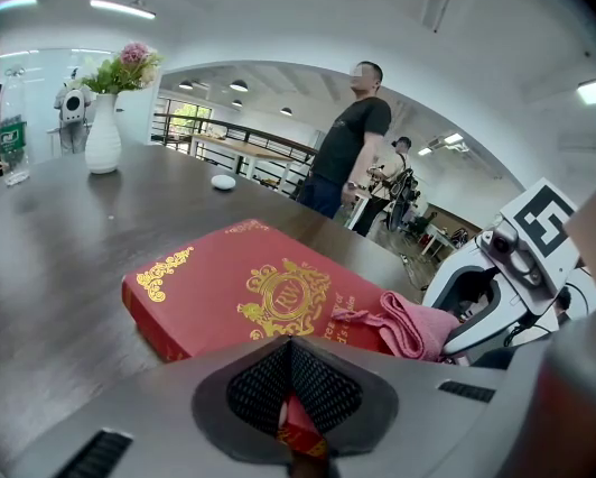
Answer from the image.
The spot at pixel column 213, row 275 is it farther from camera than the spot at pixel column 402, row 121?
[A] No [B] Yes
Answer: [A] No
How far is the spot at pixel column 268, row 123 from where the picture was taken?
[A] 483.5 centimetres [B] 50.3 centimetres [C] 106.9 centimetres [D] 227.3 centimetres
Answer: [A] 483.5 centimetres
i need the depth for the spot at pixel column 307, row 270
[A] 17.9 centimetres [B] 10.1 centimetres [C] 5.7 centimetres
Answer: [A] 17.9 centimetres
